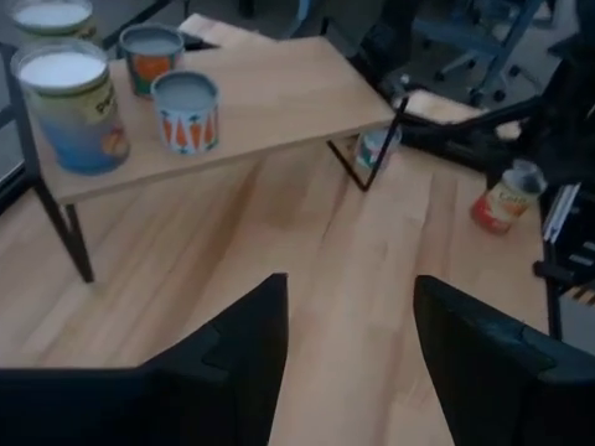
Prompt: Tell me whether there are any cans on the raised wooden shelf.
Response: Yes, there are.

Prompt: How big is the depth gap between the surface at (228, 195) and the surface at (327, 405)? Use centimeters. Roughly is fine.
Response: Measured from the camera, the surface at (228, 195) sits behind the surface at (327, 405) by 16 cm.

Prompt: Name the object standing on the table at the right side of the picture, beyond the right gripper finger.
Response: A can of corn

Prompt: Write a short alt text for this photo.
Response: A dark gripper reaches over a wooden table with food cans on it and on a small raised shelf.

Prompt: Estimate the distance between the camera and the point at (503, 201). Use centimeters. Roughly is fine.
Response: Relative to the camera, the point at (503, 201) sits at a depth of 57 cm.

